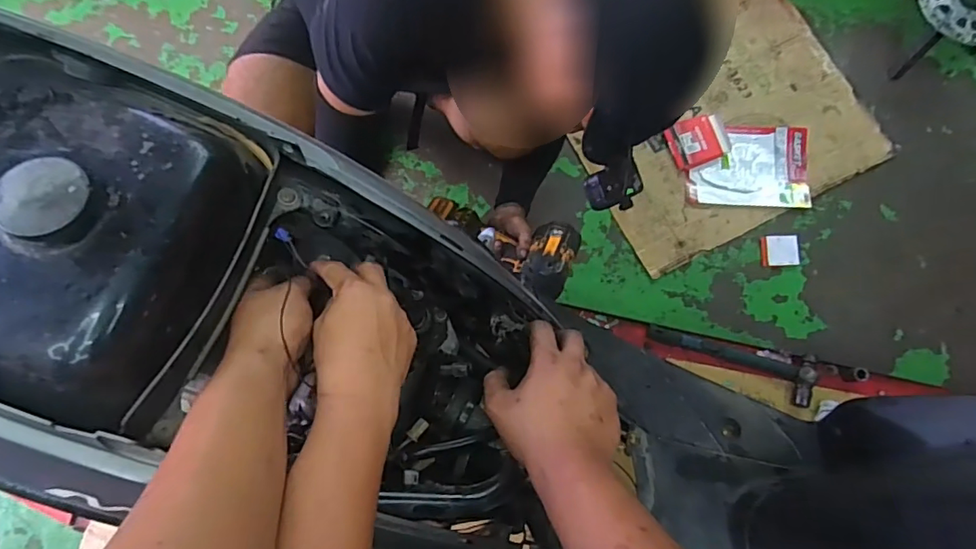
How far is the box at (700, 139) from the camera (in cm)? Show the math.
Opposite edges: (669, 151), (724, 128)
Physical size across the line of sight: about 13.4 cm
Apparent size = sqrt((724 - 669)^2 + (151 - 128)^2) = 60 px
Focal length: about 530 px
Depth = focal length * physical size / apparent size = 530 * 13.4 / 60 = 118.4 cm
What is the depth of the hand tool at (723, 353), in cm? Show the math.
Opposite edges: (650, 326), (811, 400)
Physical size across the line of sight: about 32.1 cm
Apparent size = sqrt((811 - 650)^2 + (400 - 326)^2) = 177 px
Depth = focal length * physical size / apparent size = 530 * 32.1 / 177 = 96.1 cm
